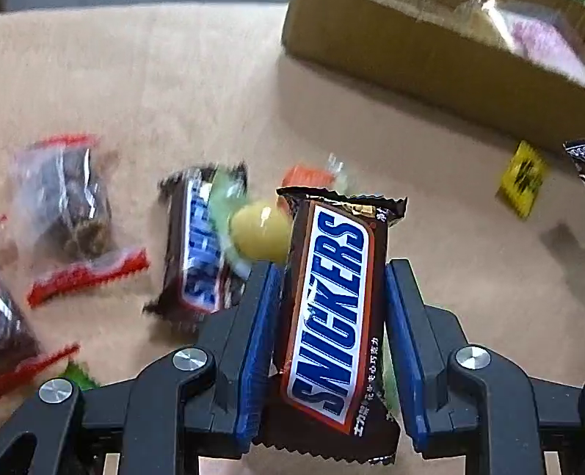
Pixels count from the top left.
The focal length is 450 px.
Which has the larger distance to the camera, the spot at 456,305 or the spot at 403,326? The spot at 456,305 is further.
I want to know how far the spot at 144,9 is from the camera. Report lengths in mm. Roughly 280 mm.
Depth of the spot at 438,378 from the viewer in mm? Around 79 mm.
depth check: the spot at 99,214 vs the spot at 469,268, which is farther My answer is the spot at 469,268.
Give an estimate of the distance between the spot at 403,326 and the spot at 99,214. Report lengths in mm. Estimated: 130 mm.
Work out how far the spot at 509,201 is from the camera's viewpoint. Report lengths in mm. I'd say 242 mm.
